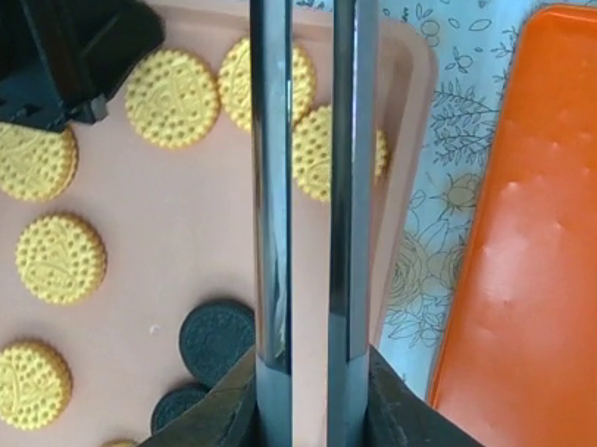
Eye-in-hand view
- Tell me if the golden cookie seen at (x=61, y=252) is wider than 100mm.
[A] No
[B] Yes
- [A]
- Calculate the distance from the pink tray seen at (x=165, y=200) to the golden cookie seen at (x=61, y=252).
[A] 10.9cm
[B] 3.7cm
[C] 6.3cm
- [C]
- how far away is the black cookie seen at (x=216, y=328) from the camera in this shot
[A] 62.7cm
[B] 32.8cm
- [B]
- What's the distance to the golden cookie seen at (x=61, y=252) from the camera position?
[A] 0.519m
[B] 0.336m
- [B]
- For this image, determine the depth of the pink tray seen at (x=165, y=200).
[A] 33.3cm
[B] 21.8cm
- [A]
